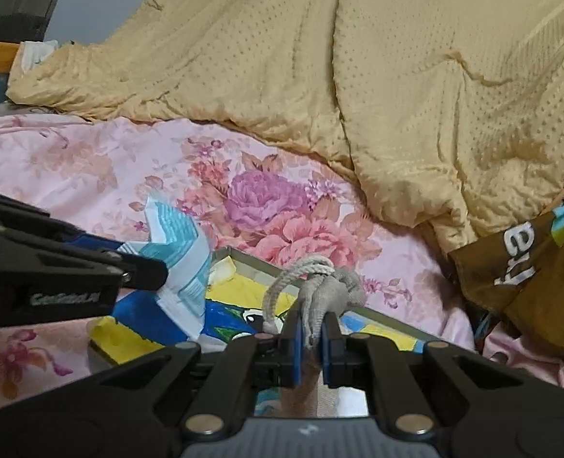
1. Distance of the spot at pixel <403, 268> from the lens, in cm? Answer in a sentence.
The spot at pixel <403, 268> is at a depth of 53.6 cm.
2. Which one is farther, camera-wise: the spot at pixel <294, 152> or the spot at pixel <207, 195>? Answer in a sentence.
Of the pair the spot at pixel <294, 152> and the spot at pixel <207, 195>, the one farther out is the spot at pixel <294, 152>.
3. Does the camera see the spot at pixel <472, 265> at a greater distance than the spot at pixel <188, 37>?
No.
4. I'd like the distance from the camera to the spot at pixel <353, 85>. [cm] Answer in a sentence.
The camera depth at the spot at pixel <353, 85> is 70.1 cm.
